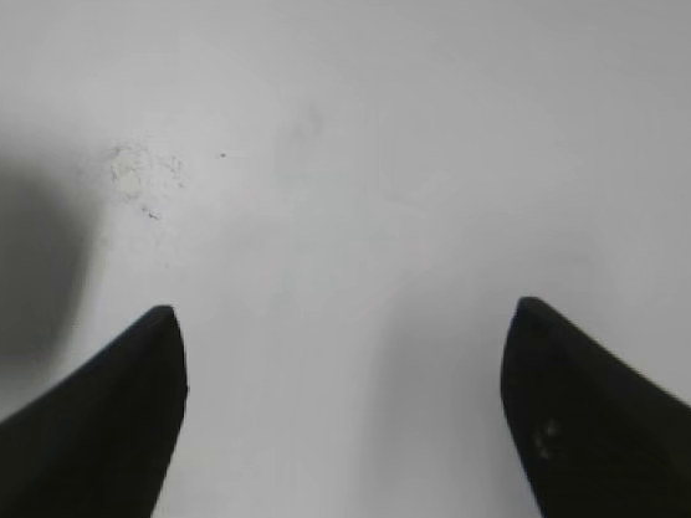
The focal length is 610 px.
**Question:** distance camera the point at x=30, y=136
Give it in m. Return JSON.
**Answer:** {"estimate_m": 0.346}

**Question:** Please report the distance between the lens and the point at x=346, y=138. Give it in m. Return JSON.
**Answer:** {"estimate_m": 0.346}

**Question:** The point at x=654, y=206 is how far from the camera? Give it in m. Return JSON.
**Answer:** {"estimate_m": 0.347}

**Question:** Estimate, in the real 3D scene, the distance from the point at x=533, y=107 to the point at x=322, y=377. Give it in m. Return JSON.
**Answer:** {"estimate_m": 0.195}

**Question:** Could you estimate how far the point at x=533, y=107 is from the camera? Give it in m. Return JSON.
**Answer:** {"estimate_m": 0.345}

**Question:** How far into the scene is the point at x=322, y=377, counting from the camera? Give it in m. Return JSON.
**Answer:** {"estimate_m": 0.348}

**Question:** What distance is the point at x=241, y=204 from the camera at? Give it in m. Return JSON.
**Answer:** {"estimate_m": 0.346}

